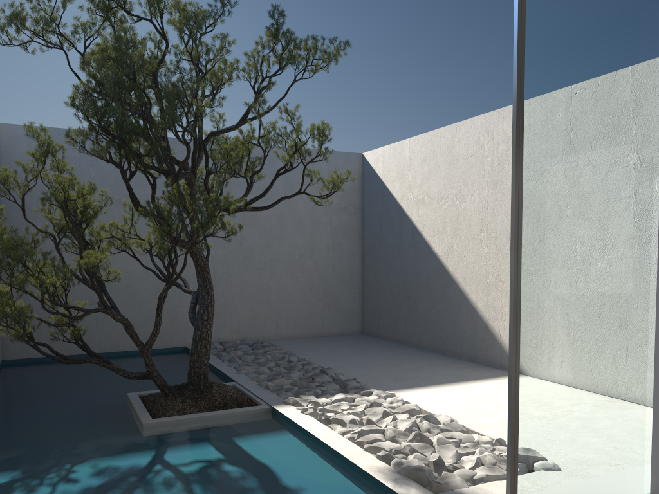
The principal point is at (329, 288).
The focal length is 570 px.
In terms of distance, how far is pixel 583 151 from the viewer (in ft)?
8.16

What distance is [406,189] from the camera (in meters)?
7.60

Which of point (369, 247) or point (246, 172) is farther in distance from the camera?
point (369, 247)

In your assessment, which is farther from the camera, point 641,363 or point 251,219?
point 251,219

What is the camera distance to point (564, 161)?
8.00 ft

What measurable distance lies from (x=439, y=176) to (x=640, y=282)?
14.6 feet

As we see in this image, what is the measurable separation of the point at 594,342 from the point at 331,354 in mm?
4581

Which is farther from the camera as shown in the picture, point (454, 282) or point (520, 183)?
point (454, 282)

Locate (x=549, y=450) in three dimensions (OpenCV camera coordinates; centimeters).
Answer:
(97, 71, 250)

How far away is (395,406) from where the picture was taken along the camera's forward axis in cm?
460

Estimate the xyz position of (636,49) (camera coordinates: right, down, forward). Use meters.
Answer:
(1.40, -1.09, 2.60)

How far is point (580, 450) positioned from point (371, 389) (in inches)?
102

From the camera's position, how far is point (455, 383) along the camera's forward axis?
543 cm

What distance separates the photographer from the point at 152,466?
3456mm

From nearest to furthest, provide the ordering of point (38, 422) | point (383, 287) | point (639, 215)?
point (639, 215)
point (38, 422)
point (383, 287)

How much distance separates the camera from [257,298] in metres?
8.03

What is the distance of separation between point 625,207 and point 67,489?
10.5ft

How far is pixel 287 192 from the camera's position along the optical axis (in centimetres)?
814

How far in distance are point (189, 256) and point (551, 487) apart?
5.95 m

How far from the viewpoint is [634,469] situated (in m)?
2.75

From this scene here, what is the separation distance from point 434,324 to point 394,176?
2.15m

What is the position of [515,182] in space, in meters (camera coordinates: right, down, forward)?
(0.76, -0.43, 2.31)

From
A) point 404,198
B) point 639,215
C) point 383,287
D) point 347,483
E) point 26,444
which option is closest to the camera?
point 639,215
